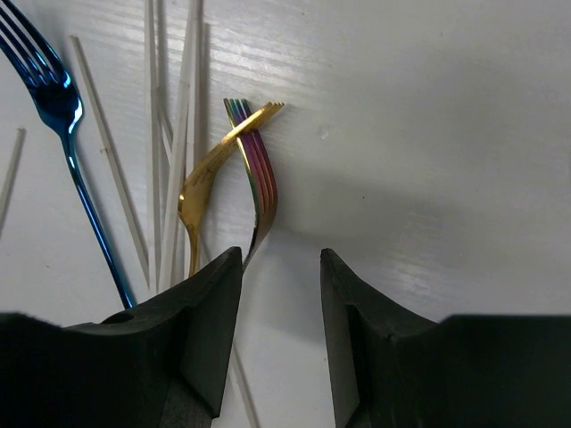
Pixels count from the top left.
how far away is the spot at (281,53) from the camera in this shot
14.6 cm
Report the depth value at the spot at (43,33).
15.5 cm
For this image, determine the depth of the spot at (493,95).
14.2 cm
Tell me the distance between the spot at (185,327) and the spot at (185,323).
0.1 cm
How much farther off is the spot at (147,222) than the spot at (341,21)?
4.0 cm
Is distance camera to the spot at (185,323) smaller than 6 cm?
no
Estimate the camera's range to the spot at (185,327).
7.4 cm
